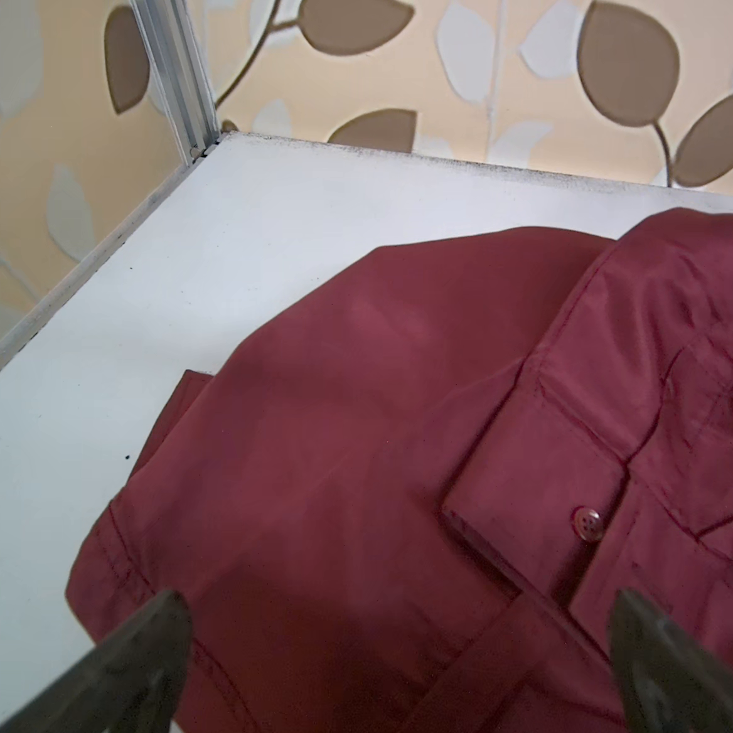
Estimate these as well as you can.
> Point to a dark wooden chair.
The camera can't see the dark wooden chair from here.
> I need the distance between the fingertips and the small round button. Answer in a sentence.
The small round button is 8.5 cm away.
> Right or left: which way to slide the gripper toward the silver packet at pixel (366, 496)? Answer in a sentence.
I can't find the silver packet in this picture.
